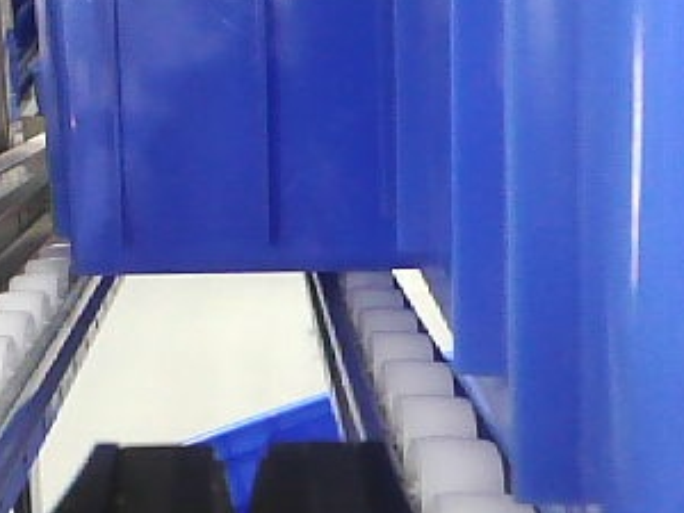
In this picture, how far from the camera is the spot at (286, 160), in centimetres? ~53.0 centimeters
Which is further into the scene, the spot at (308, 83) or the spot at (115, 463)? the spot at (308, 83)
depth of the spot at (546, 5)
Answer in centimetres. ~20.3 centimeters
How far from the camera would you say the spot at (28, 406) is, in centimetres? ~45.8 centimeters
